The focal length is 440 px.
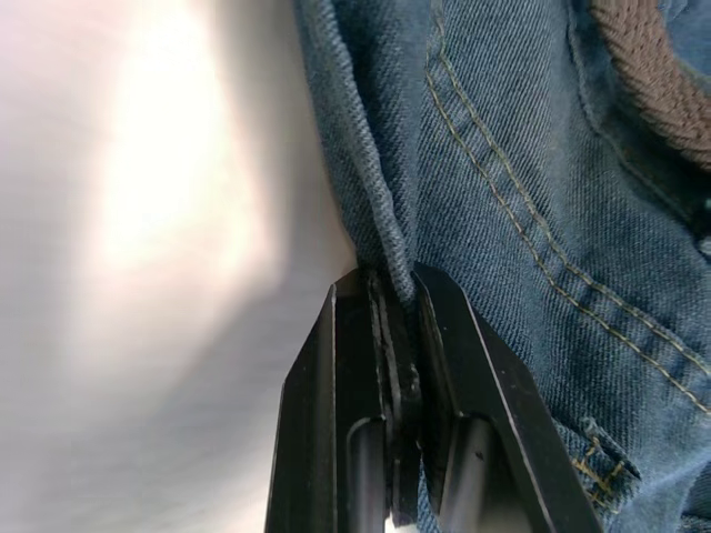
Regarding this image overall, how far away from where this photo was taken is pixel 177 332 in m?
0.079

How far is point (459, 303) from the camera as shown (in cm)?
7.1

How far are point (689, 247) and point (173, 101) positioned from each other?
124 millimetres

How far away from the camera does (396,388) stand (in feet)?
0.203

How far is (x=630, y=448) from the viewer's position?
0.094m

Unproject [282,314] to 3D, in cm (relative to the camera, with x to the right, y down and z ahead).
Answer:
(-1.5, 1.1, 8.9)

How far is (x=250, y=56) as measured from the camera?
0.256ft

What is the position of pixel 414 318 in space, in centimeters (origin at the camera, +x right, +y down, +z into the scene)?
(1.0, 1.0, 7.3)

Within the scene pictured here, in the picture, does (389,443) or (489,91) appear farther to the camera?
(489,91)

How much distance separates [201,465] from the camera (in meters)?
0.084

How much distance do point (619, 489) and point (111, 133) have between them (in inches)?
4.65

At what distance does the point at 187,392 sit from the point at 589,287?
0.311ft

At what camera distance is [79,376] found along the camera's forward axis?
71 mm

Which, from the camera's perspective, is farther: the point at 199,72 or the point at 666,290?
the point at 666,290

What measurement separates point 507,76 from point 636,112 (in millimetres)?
41

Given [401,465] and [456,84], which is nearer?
[401,465]

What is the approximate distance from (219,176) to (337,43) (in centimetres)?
3.1

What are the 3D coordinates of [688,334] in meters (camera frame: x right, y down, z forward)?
(0.079, 0.018, 0.102)

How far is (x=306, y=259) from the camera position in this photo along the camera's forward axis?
89mm

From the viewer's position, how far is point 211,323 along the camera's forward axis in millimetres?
82
